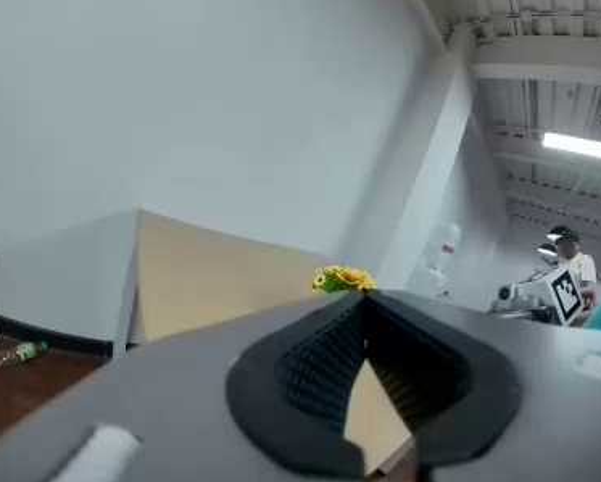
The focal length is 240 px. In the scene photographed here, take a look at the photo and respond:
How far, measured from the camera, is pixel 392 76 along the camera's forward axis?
1.24 m

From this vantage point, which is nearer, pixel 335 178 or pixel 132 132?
pixel 132 132

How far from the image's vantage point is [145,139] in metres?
0.77

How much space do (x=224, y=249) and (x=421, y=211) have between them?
4.379 ft

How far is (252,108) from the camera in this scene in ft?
3.02

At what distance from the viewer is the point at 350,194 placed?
1.46 meters

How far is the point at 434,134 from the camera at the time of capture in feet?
4.50

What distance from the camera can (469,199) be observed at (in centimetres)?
279.6

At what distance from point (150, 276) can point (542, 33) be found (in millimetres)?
2736

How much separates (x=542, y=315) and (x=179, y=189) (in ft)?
3.51

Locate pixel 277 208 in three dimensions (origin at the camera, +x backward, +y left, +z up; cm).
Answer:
(-121.1, 11.3, 15.6)

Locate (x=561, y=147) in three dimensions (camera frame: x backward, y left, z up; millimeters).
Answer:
(-1311, -2354, 708)

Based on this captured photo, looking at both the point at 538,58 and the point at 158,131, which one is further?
the point at 538,58

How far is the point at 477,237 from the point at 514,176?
61.76 inches

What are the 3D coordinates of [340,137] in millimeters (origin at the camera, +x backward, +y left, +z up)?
(-1238, -210, 563)

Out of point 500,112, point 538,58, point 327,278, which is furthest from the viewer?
point 500,112

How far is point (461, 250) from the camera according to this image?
3.23 meters

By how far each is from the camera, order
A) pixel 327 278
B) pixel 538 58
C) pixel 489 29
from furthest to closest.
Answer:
1. pixel 489 29
2. pixel 538 58
3. pixel 327 278

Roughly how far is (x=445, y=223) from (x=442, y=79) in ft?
4.08

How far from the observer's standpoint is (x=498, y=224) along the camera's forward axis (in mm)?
3968

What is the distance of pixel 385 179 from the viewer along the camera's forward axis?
5.203 feet

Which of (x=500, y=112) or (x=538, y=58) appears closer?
(x=538, y=58)

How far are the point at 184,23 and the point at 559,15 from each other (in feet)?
7.71
